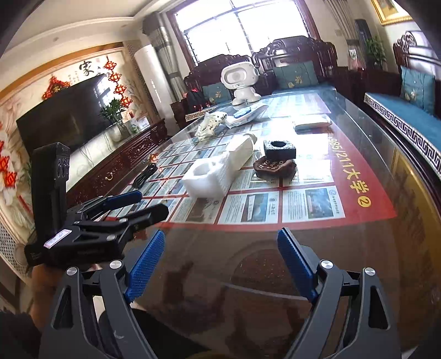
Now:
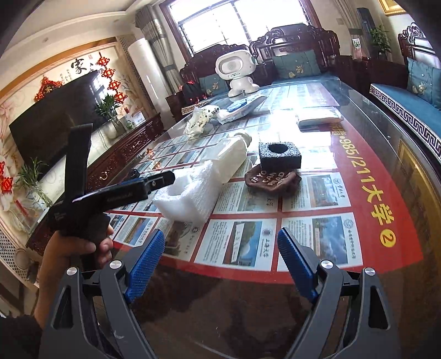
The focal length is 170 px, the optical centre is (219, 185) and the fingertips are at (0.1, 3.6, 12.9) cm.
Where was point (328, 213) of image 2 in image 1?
[316, 186]
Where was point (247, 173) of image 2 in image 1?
[255, 162]
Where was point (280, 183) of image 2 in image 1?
[280, 167]
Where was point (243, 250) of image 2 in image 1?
[256, 212]
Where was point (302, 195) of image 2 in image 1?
[297, 175]
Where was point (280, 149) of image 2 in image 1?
[280, 144]
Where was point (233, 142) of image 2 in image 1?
[244, 140]
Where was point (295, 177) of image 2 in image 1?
[291, 163]
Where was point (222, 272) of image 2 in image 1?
[241, 227]
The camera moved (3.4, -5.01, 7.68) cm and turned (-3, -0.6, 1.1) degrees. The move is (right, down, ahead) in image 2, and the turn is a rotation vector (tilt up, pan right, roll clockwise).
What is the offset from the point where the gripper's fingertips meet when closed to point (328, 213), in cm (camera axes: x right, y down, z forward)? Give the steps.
Same point in image 1: (316, 186)
Lens distortion: too large to triangulate
Depth: about 18.1 cm
Right of the camera: about 13.7 cm
Down from the camera: about 3.6 cm
Offset = (right, down, depth) - fingertips = (13.7, 3.6, 18.1) - (0.1, 3.6, 12.9) = (13.6, 0.0, 5.2) cm
If I closed now, would that point be between the fingertips? no
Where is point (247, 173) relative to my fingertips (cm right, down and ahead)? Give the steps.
Same point in image 1: (255, 162)
Lens distortion: small
Corrected for the turn = (255, 162) rotated by (3, 0.6, -1.1) degrees = (257, 152)
Disparity in y = 152 - 173 = -21 px
Pixels from centre = 152 - 185 = -33 px
Depth = (focal length * move down - pixels from centre * move ahead) / disparity = (170 * (-5.01) - (-33) * 7.68) / (-21) = (-851.7 - (-253.44)) / (-21) = -598.26 / (-21) = 28.5 cm
Right of the camera = (x - centre x) * depth / focal length = (247 - 219) * 28.5 / 170 = 4.7 cm
Down from the camera = (y - centre y) * depth / focal length = (173 - 185) * 28.5 / 170 = -2.0 cm
Offset = (right, down, depth) - fingertips = (4.7, -2.0, 28.5) - (0.1, 3.6, 12.9) = (4.6, -5.6, 15.6) cm
If I closed now, would that point be between the fingertips? no
